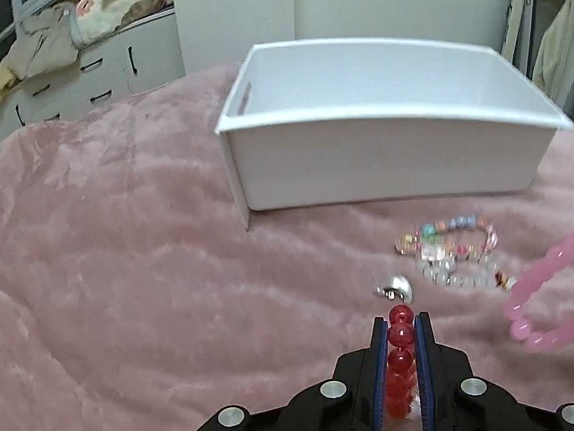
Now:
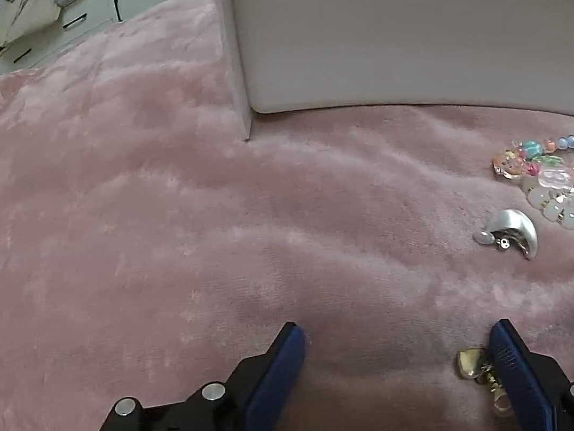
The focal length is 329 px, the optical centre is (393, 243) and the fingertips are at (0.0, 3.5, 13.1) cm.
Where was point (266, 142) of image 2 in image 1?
[258, 232]
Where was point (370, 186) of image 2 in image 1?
[314, 263]
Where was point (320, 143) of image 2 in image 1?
[290, 233]
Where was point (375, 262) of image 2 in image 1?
[313, 305]
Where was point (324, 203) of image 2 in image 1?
[288, 272]
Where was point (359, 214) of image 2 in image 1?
[306, 279]
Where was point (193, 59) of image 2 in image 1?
[207, 160]
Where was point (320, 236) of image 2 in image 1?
[285, 290]
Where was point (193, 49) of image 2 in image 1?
[206, 150]
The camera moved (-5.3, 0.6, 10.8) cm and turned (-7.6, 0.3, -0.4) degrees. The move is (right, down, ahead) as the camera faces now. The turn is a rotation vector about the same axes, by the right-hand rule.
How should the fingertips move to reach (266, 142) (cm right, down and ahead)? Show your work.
Match in image 1: (258, 232)
Lens distortion: too large to triangulate
Estimated depth ≈ 15.6 cm
Right of the camera ≈ -6.6 cm
Down from the camera ≈ -5.3 cm
From the fingertips = (right, down, depth) − fingertips = (-6.6, -5.3, 15.6) − (0.0, 3.5, 13.1) = (-6.6, -8.8, 2.5) cm
Between the fingers? no
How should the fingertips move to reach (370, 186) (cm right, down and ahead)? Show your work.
Match in image 1: (314, 263)
Lens distortion: small
Without the rotation = (314, 263) rotated by (7.6, -0.3, 0.4) degrees = (312, 219)
Disparity in x = 312 − 370 = -58 px
Pixels from centre = 312 − 393 = -81 px
Depth = (focal length × move right − pixels from centre × move ahead) / disparity = (329 × (-5.3) − (-81) × 10.8) / (-58) = (-1743.7 − (-874.8)) / (-58) = -868.9 / (-58) = 15.0 cm
Right of the camera = (x − centre x) × depth / focal length = (370 − 393) × 15.0 / 329 = -1.0 cm
Down from the camera = (y − centre y) × depth / focal length = (186 − 243) × 15.0 / 329 = -2.6 cm
From the fingertips = (right, down, depth) − fingertips = (-1.0, -2.6, 15.0) − (0.0, 3.5, 13.1) = (-1.0, -6.1, 1.9) cm
Between the fingers? no
